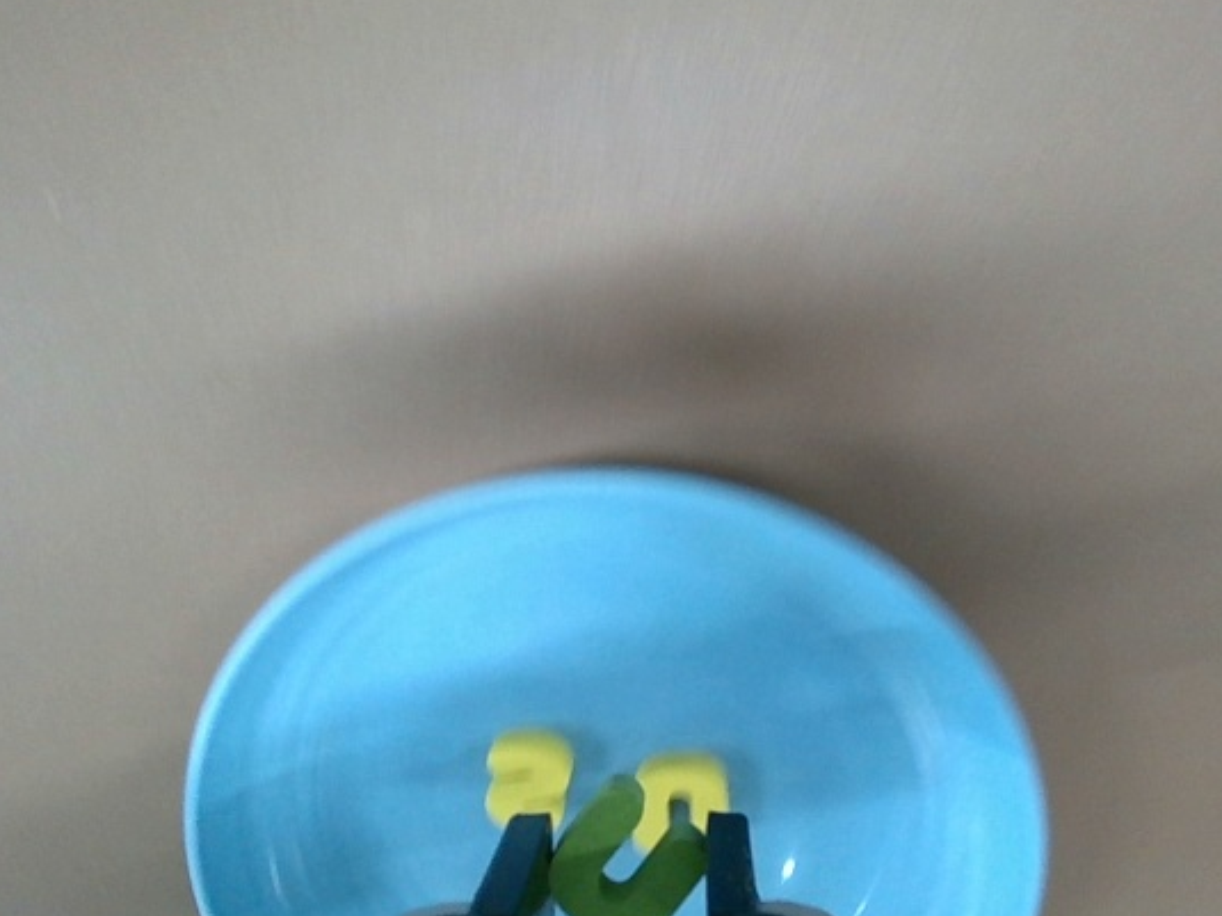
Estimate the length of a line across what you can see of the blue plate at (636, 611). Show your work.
Real size ≈ 17.8 cm
Edge pixels: (203, 713), (1023, 724)
Apparent size = √((1023 − 203)² + (724 − 713)²) = 820 px
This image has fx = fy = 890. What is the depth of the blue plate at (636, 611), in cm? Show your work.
Distance from the camera = focal length × real size / apparent size = 890 × 17.8 / 820 = 19.3 cm
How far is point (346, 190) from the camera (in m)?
0.182
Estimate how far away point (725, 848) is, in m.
0.145
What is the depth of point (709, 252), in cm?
18.4
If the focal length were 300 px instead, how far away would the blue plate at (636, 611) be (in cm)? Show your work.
Distance from the camera = focal length × real size / apparent size = 300 × 17.8 / 820 = 6.5 cm
